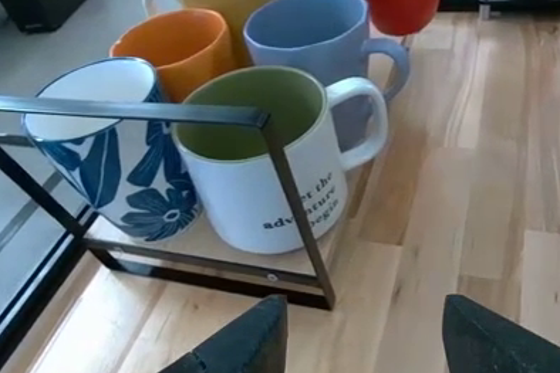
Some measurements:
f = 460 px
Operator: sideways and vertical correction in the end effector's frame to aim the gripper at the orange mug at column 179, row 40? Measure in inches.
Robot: left 5.1 in, up 3.1 in
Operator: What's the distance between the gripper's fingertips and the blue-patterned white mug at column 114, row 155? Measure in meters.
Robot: 0.219 m
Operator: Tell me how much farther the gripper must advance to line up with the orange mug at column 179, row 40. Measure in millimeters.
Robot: 297 mm
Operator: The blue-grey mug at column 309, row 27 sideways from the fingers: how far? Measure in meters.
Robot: left 0.027 m
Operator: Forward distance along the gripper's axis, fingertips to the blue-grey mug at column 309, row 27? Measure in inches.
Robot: 11.4 in
